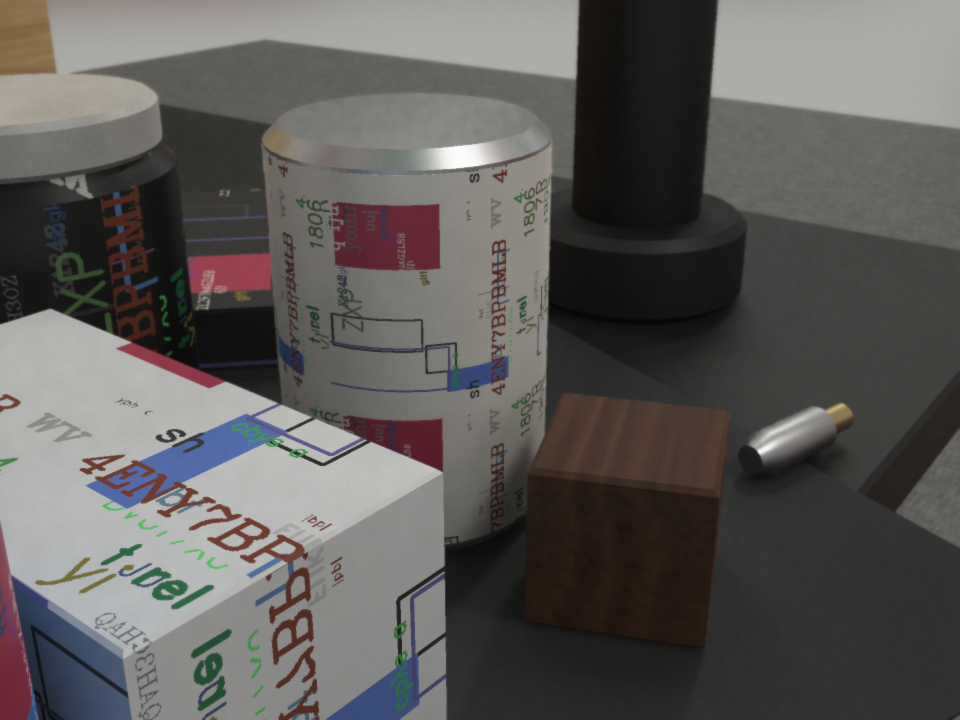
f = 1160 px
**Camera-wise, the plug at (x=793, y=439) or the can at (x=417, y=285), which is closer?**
I'd say the can.

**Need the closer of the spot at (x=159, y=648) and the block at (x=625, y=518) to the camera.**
The spot at (x=159, y=648), I think.

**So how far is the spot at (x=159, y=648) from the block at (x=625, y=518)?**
approx 4.9 inches

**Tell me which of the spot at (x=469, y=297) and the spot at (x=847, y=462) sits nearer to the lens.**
Going with the spot at (x=469, y=297).

